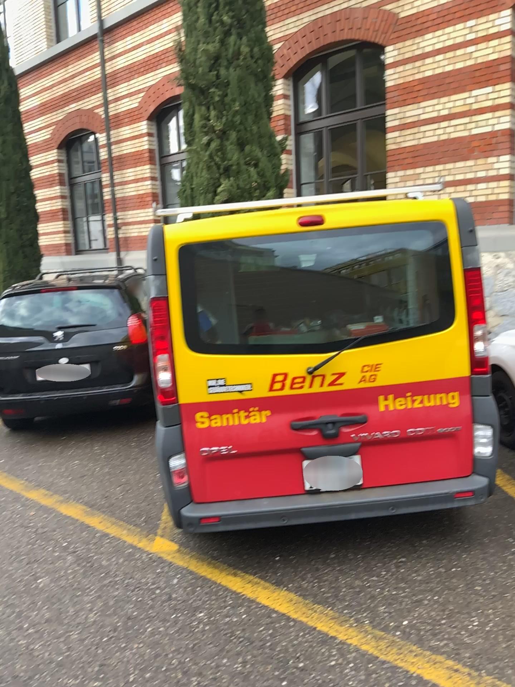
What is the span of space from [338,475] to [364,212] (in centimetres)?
134

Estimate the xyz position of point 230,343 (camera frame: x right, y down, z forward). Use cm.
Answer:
(-13, 4, 289)

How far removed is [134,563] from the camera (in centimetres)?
317

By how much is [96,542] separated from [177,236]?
1931 mm

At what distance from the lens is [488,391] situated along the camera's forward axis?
3.01 meters

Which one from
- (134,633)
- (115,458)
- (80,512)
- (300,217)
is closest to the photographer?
(134,633)

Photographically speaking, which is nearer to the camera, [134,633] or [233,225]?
[134,633]

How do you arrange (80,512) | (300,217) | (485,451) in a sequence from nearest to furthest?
(300,217)
(485,451)
(80,512)

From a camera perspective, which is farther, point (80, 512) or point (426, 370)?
point (80, 512)

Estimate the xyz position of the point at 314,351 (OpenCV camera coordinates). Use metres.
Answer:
(0.29, 0.08, 2.89)

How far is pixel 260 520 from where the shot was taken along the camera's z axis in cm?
304

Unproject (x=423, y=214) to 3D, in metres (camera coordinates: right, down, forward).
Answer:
(0.83, -0.60, 2.84)

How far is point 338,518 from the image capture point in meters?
3.16

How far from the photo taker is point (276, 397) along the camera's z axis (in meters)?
2.91

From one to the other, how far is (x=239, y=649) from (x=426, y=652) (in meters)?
0.77

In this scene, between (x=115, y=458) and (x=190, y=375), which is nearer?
(x=190, y=375)

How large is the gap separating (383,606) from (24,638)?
5.41 feet

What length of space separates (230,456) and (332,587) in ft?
2.67

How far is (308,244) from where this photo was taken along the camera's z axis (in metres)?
2.88

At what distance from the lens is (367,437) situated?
9.64ft

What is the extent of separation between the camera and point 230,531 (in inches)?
134

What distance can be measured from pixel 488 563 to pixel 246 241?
6.74 ft

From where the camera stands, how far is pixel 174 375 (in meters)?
2.91
